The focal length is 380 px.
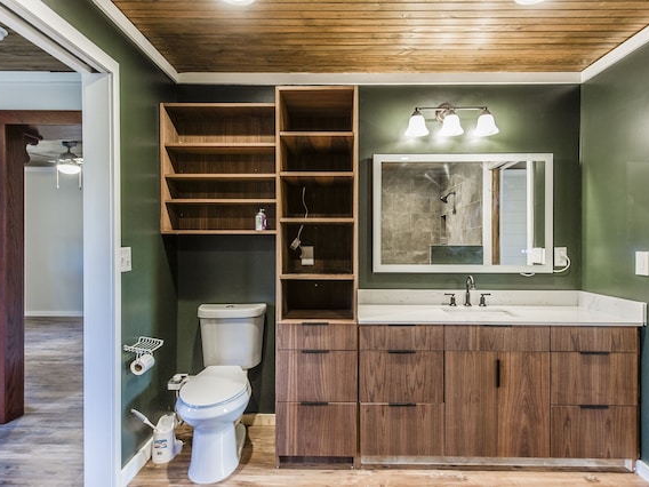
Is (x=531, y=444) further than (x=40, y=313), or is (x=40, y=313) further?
(x=40, y=313)

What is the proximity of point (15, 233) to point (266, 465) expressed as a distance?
2403mm

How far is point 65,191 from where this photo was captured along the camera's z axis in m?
5.94

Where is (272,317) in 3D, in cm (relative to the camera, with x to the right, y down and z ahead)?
(-36, 51, 263)

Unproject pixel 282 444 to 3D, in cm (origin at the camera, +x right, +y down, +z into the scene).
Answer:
(-23, 112, 211)

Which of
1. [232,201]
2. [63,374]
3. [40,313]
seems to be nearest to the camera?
[232,201]

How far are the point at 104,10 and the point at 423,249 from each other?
2193mm

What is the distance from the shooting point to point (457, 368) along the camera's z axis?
2.05 meters

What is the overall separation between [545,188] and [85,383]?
2956 millimetres

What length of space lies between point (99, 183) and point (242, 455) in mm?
1711

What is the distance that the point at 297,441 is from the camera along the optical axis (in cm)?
210

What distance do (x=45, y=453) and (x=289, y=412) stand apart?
5.07ft

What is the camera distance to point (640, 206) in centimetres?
201

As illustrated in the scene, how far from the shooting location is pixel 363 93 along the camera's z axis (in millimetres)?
2605

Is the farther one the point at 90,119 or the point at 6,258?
the point at 6,258

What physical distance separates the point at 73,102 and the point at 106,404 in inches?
84.0

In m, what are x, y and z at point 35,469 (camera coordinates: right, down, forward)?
(-1.62, 1.27, 2.16)

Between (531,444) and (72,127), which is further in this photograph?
(72,127)

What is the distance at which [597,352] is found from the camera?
2007 millimetres

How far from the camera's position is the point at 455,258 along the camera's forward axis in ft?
8.41

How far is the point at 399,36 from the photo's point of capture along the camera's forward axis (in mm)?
2067

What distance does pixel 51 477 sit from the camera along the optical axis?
2086 mm

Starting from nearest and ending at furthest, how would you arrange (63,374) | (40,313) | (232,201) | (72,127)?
(232,201) → (72,127) → (63,374) → (40,313)
